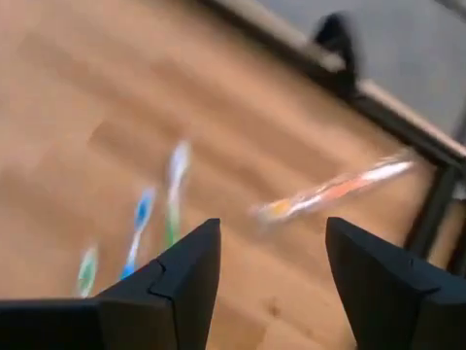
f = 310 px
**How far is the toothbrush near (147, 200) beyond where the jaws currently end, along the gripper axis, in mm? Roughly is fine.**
173 mm

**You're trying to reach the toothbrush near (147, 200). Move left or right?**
left

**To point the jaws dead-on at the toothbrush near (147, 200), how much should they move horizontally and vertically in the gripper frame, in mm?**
left: 108 mm, down: 72 mm

